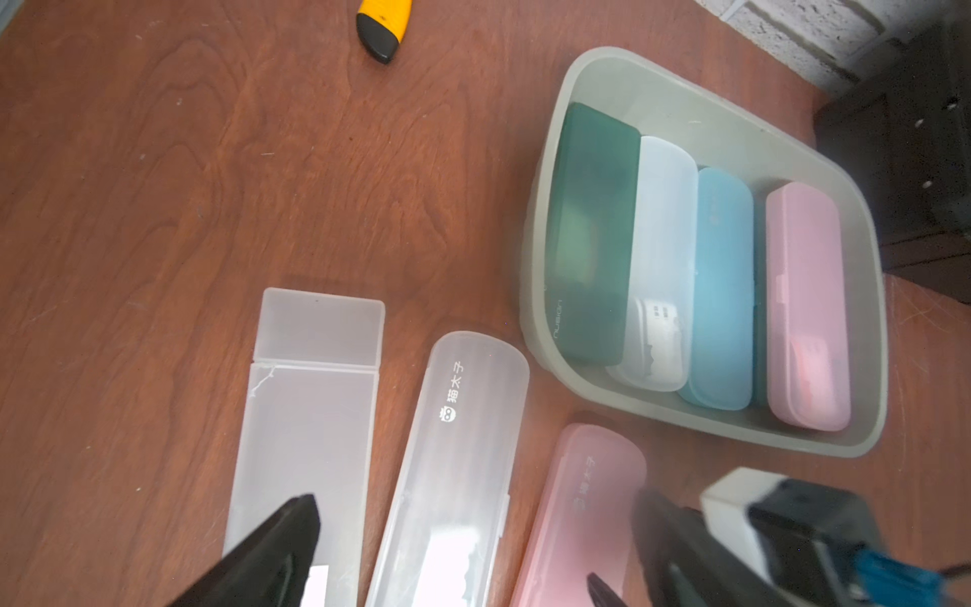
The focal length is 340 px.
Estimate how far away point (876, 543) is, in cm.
13.9
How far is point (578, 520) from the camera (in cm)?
25.7
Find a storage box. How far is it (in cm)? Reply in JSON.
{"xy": [612, 79], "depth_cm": 27.9}
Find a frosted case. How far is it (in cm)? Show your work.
Pixel: (446, 519)
Edge pixels: (402, 465), (506, 491)
Apparent size = √((506 − 402)² + (491 − 465)²) = 107 px
Physical size ≈ 7.4 cm
Depth = focal length × physical size / apparent size = 340 × 7.4 / 107 = 23.5 cm
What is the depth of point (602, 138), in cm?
28.9
